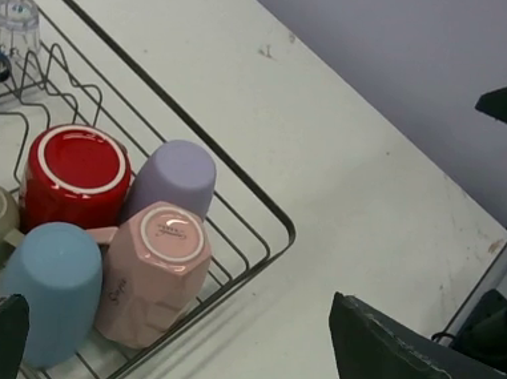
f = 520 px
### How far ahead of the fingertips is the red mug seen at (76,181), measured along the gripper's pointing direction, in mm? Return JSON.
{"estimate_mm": 219}

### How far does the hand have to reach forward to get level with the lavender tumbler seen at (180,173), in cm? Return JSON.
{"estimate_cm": 23.2}

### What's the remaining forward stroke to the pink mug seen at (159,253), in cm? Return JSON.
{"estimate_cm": 15.1}

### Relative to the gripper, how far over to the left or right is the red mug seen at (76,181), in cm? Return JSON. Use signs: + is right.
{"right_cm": -8.7}

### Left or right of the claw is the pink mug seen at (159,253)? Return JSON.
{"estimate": "left"}

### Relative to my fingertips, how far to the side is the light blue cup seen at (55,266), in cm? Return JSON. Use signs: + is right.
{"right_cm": -8.4}

